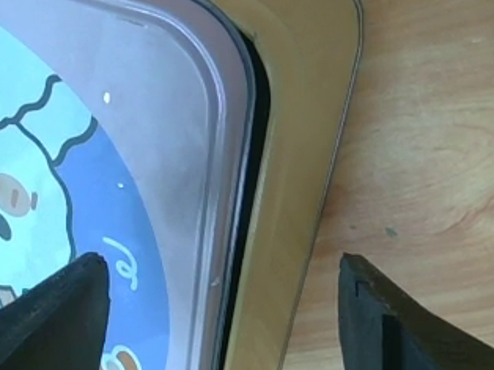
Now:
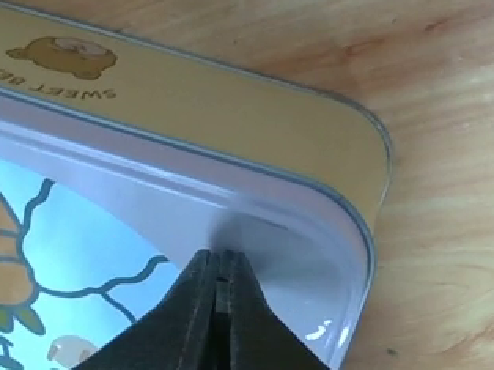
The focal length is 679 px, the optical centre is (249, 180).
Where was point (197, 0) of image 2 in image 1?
out of view
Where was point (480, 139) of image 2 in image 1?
out of view
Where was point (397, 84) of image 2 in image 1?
out of view
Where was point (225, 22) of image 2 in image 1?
out of view
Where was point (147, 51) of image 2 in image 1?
out of view
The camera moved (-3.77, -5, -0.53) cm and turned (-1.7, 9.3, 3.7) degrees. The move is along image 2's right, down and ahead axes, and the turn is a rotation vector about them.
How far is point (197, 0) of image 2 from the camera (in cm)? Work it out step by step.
Match in image 1: out of view, so can't triangulate
Depth by eye ≈ 18.6 cm
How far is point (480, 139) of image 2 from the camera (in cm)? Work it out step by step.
Match in image 1: out of view, so can't triangulate
Depth by eye ≈ 18.4 cm
